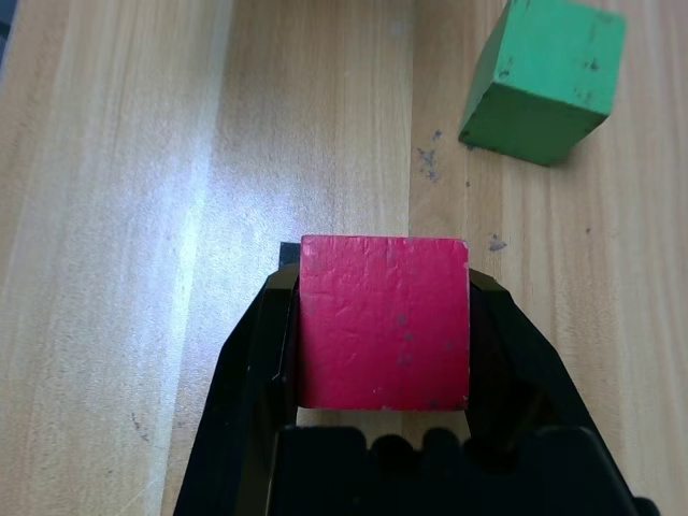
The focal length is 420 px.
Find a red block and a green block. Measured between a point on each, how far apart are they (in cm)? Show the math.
Red block: at (383, 346), depth ≈ 10.4 cm
Green block: at (543, 88), depth ≈ 14.6 cm
Offset in the image plane ≈ 10.1 cm
Depth offset = 14.6 − 10.4 = 4.2 cm
Total distance = √(offset in the image plane² + depth offset²) = √(10.1² + 4.2²) = 10.9 cm
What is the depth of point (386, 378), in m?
0.10
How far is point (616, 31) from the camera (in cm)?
15.2
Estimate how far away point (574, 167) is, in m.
0.18
